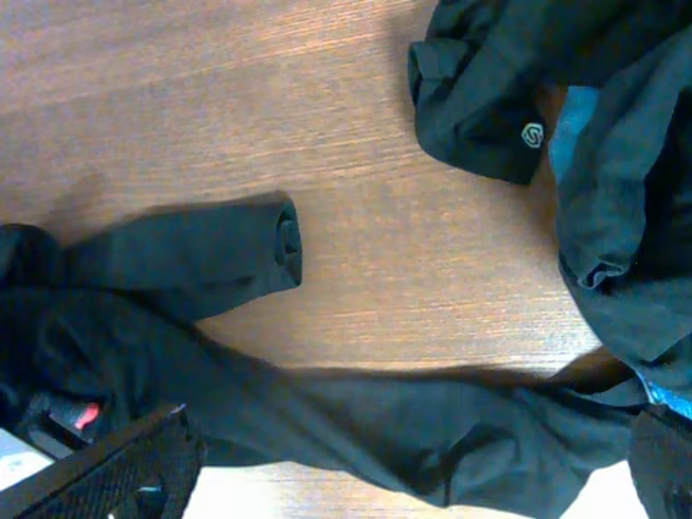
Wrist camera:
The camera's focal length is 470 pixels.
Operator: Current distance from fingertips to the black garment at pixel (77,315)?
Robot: approx. 366 millimeters
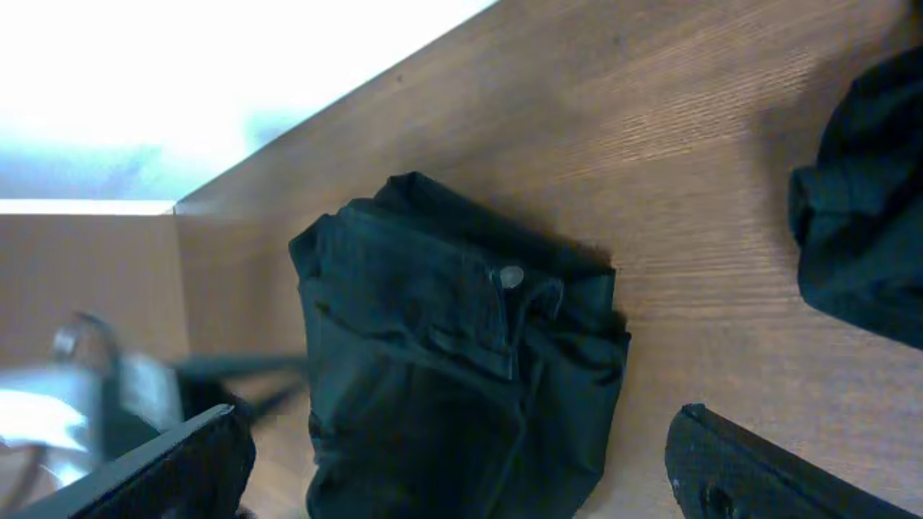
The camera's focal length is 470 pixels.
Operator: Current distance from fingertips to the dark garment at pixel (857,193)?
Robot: approx. 189 millimeters
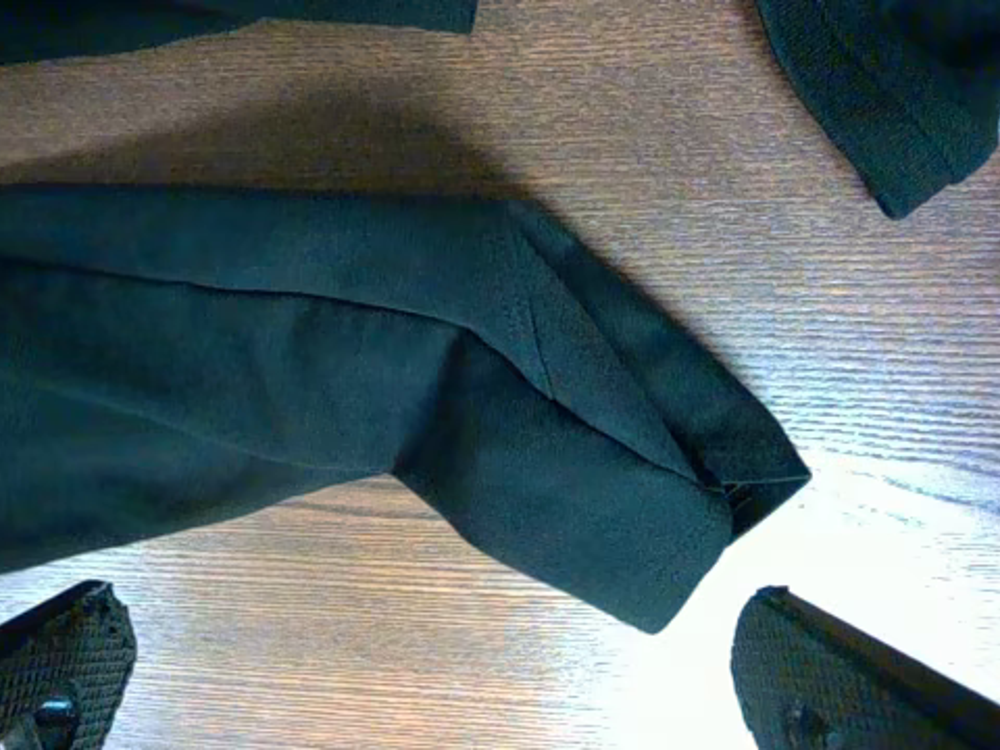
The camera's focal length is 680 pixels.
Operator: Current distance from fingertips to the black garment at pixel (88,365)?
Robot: approx. 157 millimeters
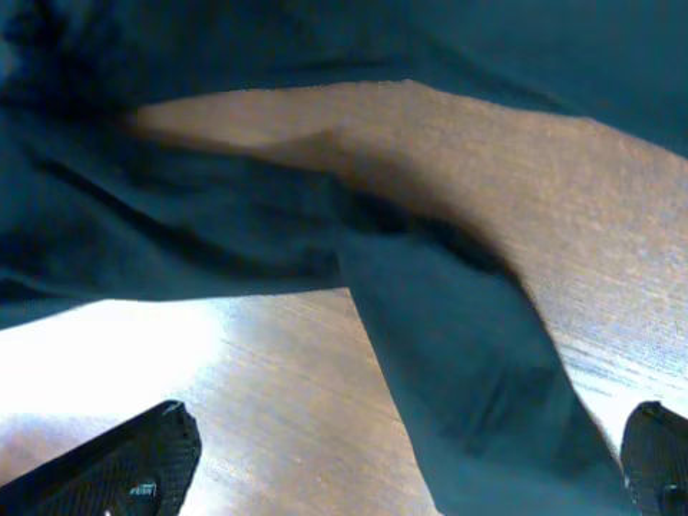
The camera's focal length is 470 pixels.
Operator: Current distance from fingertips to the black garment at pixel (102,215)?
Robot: approx. 339 millimeters
